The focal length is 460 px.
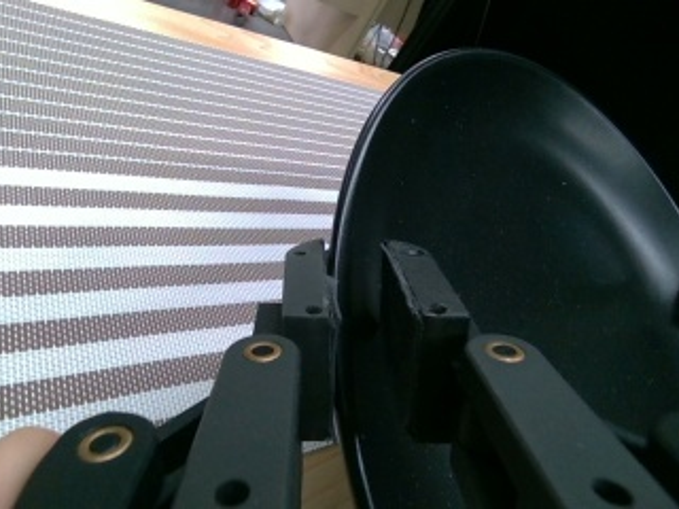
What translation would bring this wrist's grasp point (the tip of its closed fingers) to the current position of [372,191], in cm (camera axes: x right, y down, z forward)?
(0.7, -2.7, 2.9)

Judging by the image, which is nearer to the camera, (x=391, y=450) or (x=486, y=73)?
(x=391, y=450)

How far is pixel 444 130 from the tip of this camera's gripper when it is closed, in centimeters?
9.4

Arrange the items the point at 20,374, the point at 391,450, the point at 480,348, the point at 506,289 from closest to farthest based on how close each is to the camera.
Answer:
1. the point at 480,348
2. the point at 391,450
3. the point at 20,374
4. the point at 506,289

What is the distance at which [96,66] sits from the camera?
10.48 inches

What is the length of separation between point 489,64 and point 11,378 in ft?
0.693

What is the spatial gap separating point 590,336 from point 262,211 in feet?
0.562

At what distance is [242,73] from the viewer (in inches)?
13.78

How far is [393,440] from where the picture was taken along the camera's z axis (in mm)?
97

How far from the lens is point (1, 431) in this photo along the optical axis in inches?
5.27

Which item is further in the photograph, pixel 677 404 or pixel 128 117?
pixel 128 117

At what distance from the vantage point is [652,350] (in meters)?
0.199

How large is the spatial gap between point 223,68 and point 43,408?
273mm

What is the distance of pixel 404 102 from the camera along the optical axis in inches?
6.42

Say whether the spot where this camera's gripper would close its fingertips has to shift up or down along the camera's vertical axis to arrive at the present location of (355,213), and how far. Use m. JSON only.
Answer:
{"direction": "up", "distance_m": 0.018}

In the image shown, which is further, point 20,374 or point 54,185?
point 54,185

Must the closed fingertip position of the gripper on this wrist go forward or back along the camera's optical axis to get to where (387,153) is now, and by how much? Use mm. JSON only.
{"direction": "forward", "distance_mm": 41}

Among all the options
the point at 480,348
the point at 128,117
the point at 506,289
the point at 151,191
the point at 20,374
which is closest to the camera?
the point at 480,348

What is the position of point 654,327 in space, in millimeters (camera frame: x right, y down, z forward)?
(136, 32, 205)

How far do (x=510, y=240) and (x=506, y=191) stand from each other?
0.83 inches

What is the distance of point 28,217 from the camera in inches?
7.20

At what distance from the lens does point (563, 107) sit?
0.689 feet

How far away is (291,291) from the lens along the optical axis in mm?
84

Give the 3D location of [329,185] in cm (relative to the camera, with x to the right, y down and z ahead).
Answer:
(-0.7, -4.7, 31.2)

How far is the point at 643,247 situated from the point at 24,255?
0.264 m

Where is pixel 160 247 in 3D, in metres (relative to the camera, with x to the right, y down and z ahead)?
(-0.083, -0.003, 0.208)

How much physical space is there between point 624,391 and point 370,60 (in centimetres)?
194.2
